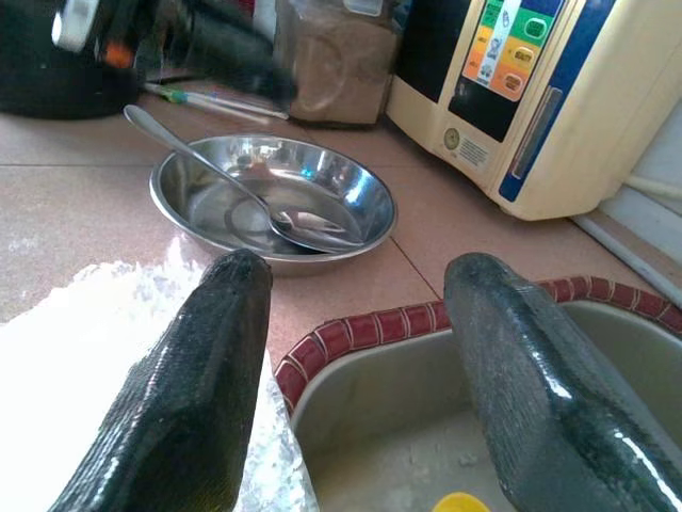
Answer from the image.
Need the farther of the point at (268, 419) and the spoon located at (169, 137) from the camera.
The spoon located at (169, 137).
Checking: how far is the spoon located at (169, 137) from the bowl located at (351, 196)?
13.9 cm.
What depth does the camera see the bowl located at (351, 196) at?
33.8 cm.
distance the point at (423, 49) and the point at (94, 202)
32.9 cm.
